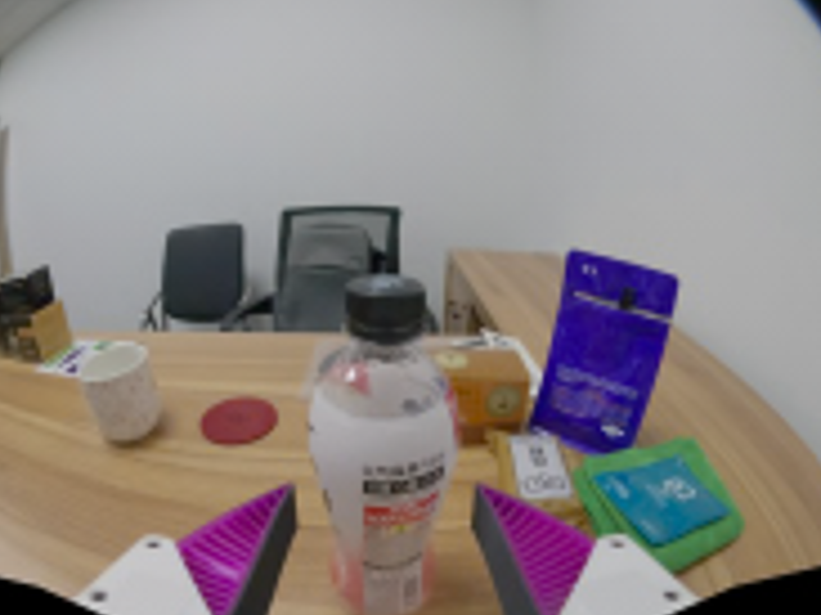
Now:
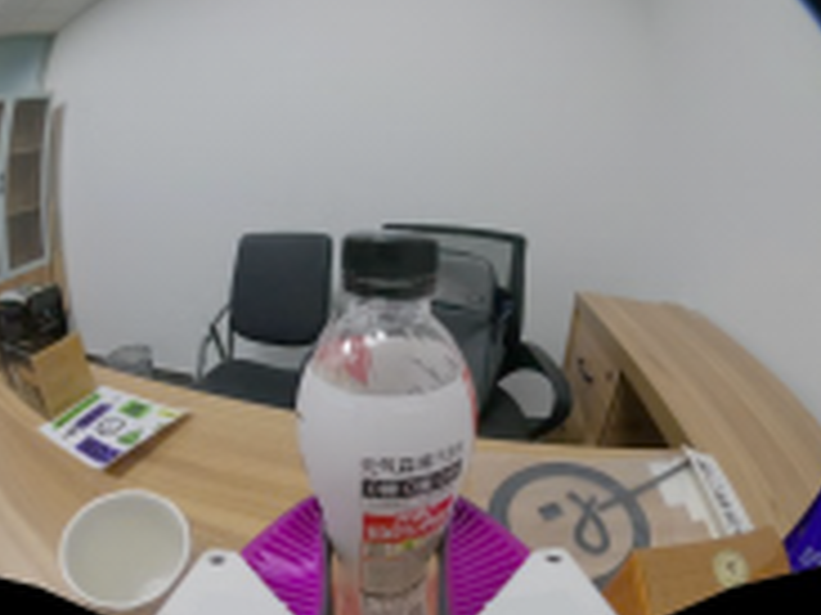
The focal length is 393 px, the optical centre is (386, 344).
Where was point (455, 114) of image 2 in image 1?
[344, 111]
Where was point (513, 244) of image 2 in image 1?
[390, 215]
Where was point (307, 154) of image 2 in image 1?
[220, 156]
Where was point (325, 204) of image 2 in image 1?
[237, 197]
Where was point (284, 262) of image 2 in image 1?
[205, 250]
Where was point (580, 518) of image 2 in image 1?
hidden
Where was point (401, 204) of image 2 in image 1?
[301, 192]
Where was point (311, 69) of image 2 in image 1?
[222, 81]
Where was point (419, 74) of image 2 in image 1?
[313, 78]
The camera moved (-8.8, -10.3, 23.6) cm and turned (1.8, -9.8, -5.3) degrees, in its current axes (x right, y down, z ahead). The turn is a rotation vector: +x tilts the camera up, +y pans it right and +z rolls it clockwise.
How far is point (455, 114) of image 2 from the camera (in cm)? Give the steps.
Match in image 1: (344, 111)
Lens distortion: too large to triangulate
Estimated depth ≈ 122.4 cm
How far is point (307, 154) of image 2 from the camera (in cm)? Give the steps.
Match in image 1: (220, 156)
Lens distortion: too large to triangulate
Estimated depth ≈ 137.3 cm
